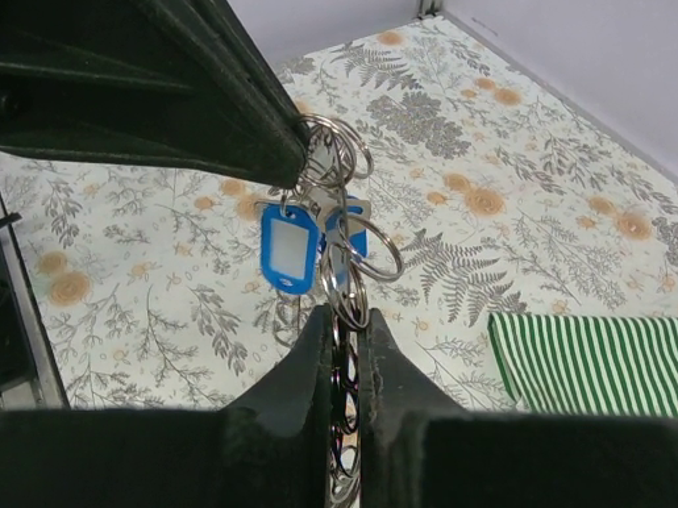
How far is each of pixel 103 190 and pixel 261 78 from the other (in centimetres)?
52.0

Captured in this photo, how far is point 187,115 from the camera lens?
0.426 ft

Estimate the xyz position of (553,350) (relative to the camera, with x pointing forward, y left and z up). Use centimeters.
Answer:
(46.6, -19.7, -8.9)

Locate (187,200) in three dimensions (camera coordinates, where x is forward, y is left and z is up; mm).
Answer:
(582, 169, 60)

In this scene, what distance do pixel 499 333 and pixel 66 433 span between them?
46.3 centimetres

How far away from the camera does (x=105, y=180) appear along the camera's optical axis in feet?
1.957

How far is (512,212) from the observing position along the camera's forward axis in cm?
58.6

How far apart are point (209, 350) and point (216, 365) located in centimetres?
1.6

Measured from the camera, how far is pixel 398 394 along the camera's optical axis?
8.5cm

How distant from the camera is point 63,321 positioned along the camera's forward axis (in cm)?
48.3

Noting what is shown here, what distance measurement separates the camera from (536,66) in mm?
773

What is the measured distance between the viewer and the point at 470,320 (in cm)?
49.6

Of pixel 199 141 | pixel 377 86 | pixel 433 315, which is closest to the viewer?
pixel 199 141

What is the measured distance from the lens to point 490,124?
0.686 meters

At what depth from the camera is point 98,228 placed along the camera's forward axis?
0.553 meters

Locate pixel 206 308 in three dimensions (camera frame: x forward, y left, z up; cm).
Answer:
(49.6, 12.7, -5.2)

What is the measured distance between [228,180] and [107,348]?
0.760 ft

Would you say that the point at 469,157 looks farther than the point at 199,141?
Yes

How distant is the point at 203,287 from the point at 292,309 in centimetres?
9.2

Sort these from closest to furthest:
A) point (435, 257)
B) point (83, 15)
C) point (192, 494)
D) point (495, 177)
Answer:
point (192, 494)
point (83, 15)
point (435, 257)
point (495, 177)

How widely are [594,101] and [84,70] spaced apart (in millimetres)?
750

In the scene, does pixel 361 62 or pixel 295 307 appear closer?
pixel 295 307

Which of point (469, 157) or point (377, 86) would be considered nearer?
point (469, 157)
